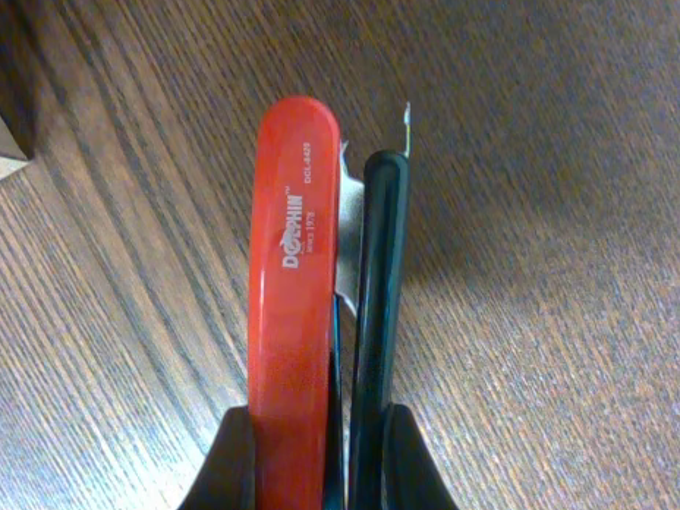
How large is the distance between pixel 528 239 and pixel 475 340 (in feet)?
0.102

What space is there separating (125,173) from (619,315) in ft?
0.462

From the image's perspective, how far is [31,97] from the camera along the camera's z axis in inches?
4.93

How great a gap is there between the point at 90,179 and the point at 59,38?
3.9cm

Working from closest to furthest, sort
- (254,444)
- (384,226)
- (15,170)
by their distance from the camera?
(254,444) → (384,226) → (15,170)

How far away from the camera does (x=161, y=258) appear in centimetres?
12.9

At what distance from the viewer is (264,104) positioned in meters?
0.126

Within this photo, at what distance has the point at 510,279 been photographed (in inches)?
5.17

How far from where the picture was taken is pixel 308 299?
81 millimetres

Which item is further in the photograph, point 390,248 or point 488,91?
point 488,91

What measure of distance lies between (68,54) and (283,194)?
9.0 centimetres

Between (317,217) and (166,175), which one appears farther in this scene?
(166,175)

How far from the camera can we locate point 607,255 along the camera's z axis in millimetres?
132

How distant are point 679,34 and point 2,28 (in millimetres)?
181

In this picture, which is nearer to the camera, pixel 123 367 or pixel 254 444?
pixel 254 444

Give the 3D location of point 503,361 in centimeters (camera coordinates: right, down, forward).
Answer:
(4.5, 2.9, 13.3)

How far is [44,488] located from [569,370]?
153mm

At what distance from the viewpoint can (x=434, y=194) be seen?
5.09 inches

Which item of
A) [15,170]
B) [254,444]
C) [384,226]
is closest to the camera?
[254,444]

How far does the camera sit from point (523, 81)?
128 mm

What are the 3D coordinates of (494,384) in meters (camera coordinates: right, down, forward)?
(0.043, 0.036, 0.133)

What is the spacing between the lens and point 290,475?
0.266ft

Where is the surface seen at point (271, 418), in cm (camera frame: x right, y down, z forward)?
(-1.2, 2.8, 8.1)
